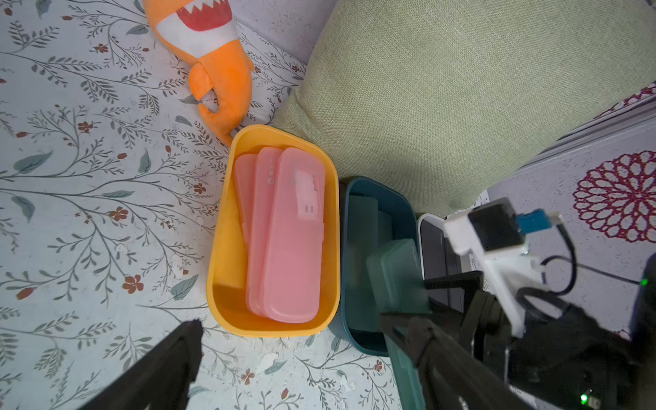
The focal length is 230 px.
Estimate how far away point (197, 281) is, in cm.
27.5
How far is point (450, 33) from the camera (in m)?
0.24
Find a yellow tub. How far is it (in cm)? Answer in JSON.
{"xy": [226, 278], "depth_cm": 28.8}
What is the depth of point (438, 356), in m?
0.08
